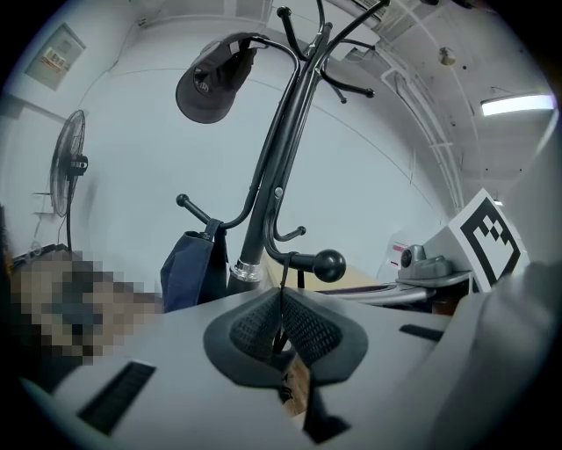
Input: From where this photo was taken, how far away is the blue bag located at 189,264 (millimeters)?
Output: ~173 millimetres.
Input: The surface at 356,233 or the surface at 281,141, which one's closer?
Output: The surface at 281,141.
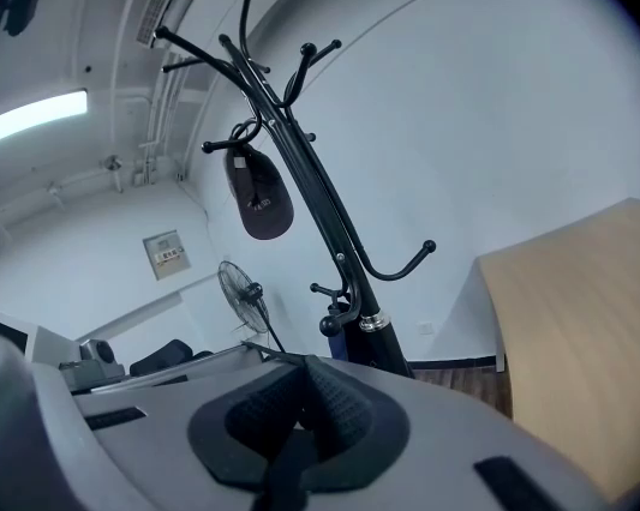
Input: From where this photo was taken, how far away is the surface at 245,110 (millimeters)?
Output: ~1370 millimetres.
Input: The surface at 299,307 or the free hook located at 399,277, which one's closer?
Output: The free hook located at 399,277.
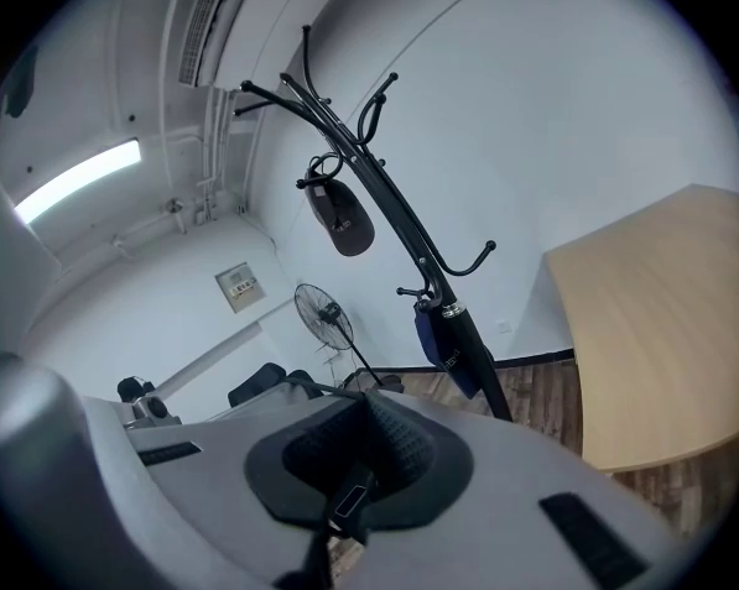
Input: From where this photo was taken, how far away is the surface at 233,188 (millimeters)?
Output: ~1987 millimetres.
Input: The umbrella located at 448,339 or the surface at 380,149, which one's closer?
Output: The umbrella located at 448,339.
